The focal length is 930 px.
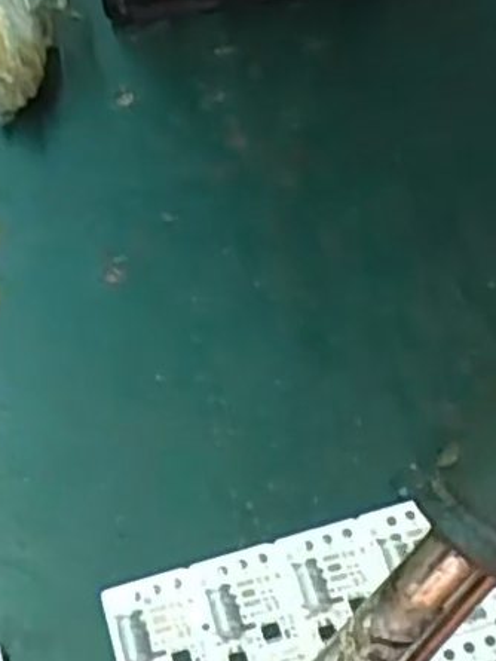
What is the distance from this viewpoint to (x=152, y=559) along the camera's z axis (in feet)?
0.843

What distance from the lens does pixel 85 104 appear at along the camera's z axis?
0.361 m

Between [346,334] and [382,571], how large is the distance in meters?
0.080

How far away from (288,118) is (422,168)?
54mm

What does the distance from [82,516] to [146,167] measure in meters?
0.139

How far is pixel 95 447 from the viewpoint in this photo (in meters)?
0.280

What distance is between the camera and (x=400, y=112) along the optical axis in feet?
1.179

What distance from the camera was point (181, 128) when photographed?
13.98 inches

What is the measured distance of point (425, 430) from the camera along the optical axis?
0.920 ft

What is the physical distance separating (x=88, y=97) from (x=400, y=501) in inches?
7.92

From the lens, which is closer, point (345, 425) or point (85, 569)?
point (85, 569)

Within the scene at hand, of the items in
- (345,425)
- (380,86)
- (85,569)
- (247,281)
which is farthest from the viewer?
(380,86)

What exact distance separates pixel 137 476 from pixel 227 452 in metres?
0.028

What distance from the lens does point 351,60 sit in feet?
1.227

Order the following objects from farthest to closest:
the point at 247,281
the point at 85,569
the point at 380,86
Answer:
the point at 380,86 > the point at 247,281 > the point at 85,569

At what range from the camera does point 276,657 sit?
0.792 ft

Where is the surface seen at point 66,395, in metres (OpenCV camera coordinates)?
(-0.058, 0.021, 0.291)

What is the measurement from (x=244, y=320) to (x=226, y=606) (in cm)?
9.8

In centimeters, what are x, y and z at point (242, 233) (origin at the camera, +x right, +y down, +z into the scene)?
(-0.2, -3.3, 32.2)

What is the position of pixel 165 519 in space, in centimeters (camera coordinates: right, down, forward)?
(-2.4, 5.5, 26.4)

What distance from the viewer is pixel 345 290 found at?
1.020 ft

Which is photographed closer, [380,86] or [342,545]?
[342,545]

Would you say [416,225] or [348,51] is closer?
[416,225]
